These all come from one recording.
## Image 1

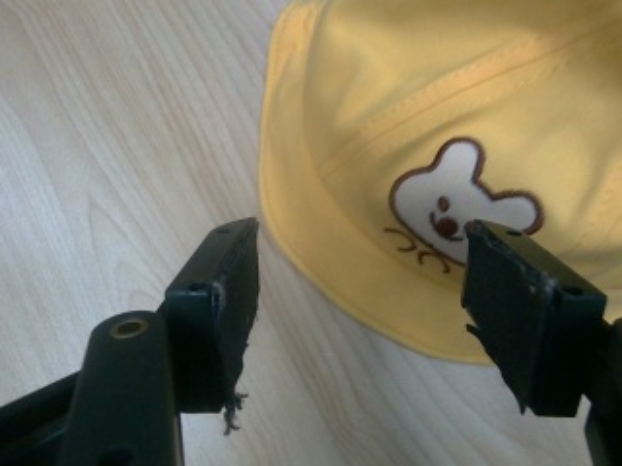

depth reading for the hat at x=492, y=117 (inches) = 5.1
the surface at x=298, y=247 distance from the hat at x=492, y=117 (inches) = 4.0
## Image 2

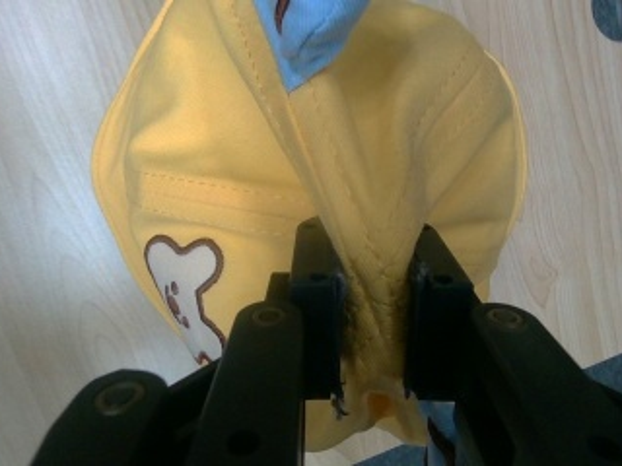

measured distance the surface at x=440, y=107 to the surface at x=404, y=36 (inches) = 0.8
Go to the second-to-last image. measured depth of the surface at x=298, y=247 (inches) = 7.7
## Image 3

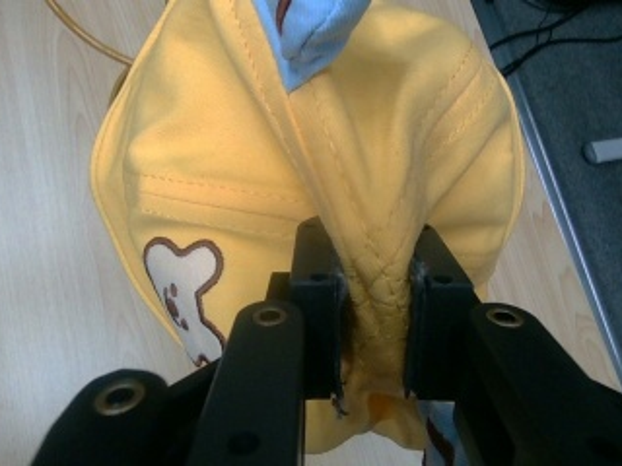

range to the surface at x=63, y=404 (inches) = 13.1
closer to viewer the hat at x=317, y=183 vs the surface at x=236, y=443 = surface at x=236, y=443
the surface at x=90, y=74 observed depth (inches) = 15.5
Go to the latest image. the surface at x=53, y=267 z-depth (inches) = 13.9
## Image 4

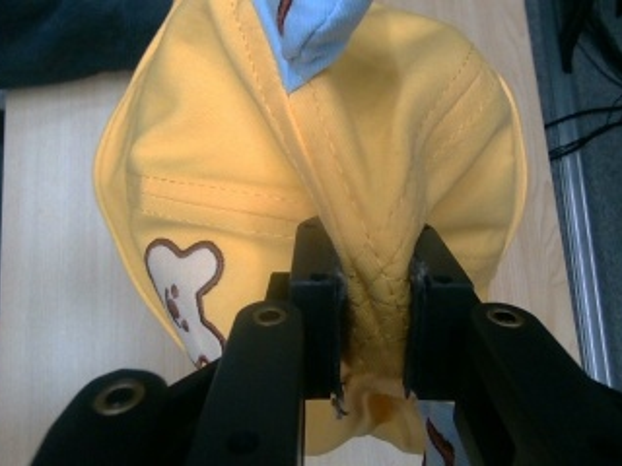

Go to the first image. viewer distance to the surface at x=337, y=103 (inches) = 6.1
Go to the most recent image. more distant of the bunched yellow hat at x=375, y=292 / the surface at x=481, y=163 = surface at x=481, y=163
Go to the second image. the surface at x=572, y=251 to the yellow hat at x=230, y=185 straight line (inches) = 11.4
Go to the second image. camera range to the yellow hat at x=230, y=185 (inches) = 4.2
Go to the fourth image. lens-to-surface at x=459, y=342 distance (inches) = 3.1
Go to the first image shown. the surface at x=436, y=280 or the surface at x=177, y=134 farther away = surface at x=177, y=134
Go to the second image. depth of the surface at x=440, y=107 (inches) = 4.2
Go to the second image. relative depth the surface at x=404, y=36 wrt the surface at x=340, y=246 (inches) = 0.8
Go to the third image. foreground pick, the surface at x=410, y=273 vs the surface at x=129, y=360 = surface at x=410, y=273
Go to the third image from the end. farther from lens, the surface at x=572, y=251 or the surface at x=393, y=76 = surface at x=572, y=251
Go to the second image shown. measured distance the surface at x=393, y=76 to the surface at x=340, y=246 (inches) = 1.7
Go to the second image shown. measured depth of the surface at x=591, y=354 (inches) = 12.6
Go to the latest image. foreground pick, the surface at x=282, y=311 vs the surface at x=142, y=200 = surface at x=282, y=311
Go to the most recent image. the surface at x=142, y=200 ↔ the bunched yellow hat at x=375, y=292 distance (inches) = 2.8
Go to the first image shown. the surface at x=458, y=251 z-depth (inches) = 5.8
